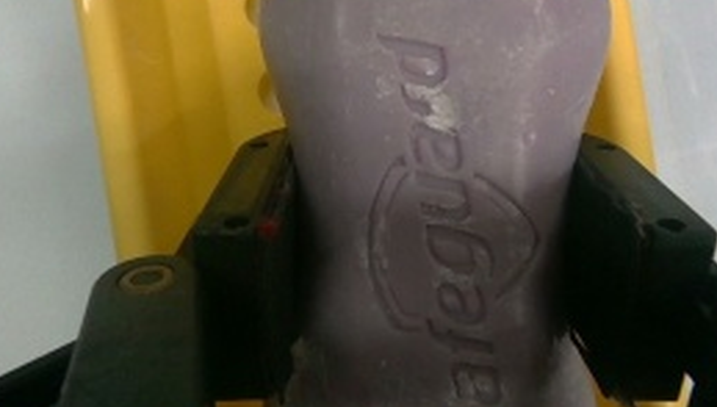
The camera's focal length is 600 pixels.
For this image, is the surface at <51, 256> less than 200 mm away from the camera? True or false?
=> True
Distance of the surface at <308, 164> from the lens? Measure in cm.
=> 7.5 cm
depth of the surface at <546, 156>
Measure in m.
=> 0.070 m
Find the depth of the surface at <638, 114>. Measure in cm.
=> 9.9 cm
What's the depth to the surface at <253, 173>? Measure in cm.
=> 8.3 cm
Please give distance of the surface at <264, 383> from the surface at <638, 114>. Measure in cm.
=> 7.3 cm
